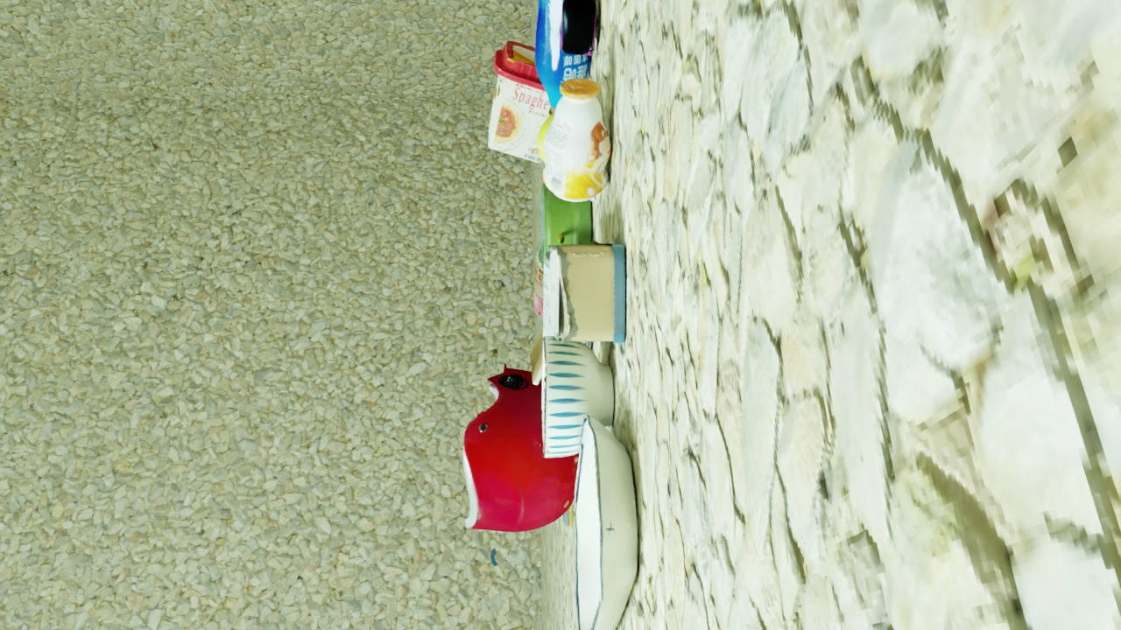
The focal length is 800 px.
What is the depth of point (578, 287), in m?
0.70
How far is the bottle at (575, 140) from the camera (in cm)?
74.2
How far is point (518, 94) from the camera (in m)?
1.00
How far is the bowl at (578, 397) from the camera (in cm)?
77.0
